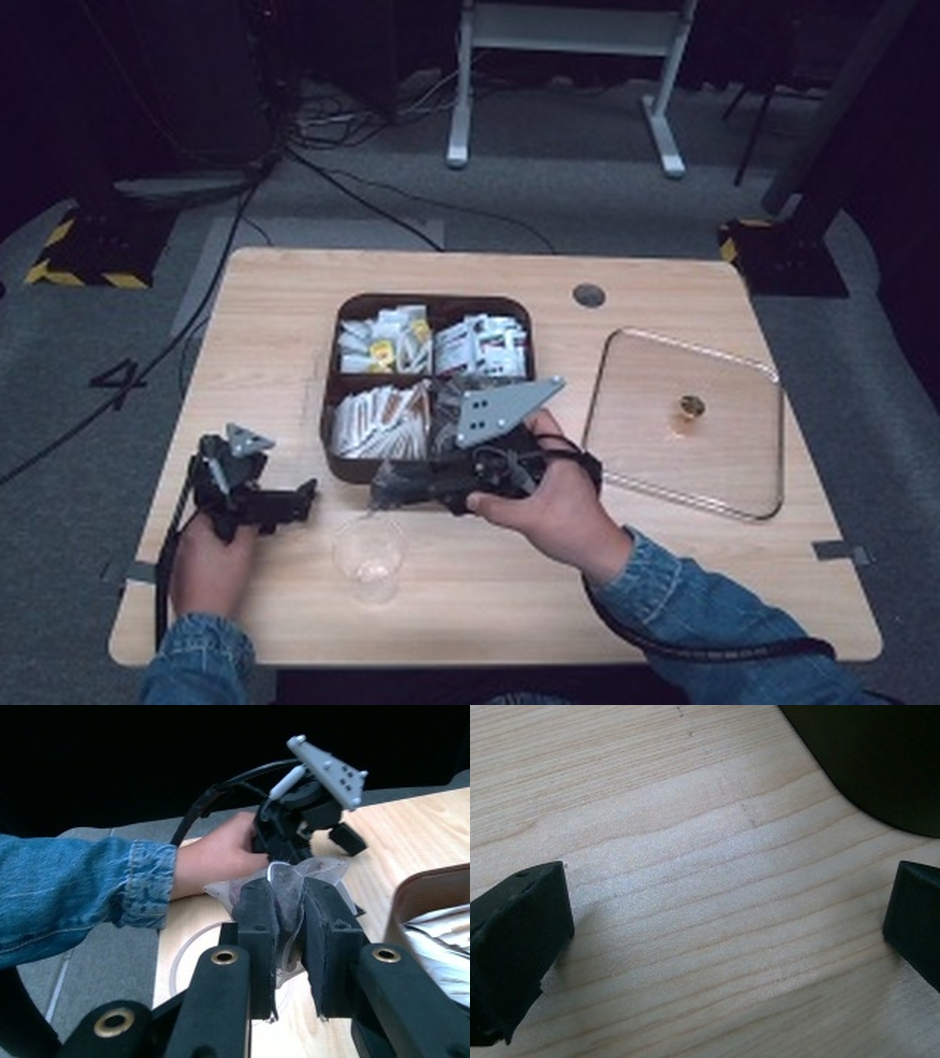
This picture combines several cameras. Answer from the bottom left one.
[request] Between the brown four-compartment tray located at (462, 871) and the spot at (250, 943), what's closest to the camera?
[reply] The spot at (250, 943)
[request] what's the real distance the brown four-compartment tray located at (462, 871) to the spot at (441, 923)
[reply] 44 mm
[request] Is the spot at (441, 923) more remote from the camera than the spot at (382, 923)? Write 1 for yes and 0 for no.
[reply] 0
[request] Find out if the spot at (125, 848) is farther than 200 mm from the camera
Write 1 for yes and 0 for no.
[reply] 1
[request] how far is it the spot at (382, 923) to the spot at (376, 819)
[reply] 164 mm
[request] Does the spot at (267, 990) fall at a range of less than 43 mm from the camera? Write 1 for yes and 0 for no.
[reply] 0
